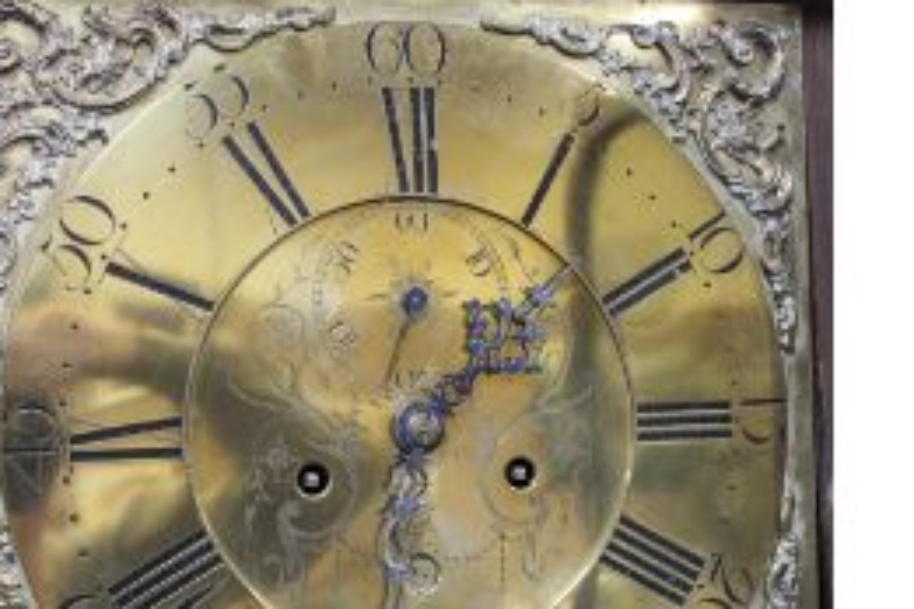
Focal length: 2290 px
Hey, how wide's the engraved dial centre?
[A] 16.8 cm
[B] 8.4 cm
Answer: [A] 16.8 cm
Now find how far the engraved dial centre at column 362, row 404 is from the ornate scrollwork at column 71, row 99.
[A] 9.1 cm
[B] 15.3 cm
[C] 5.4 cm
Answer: [B] 15.3 cm
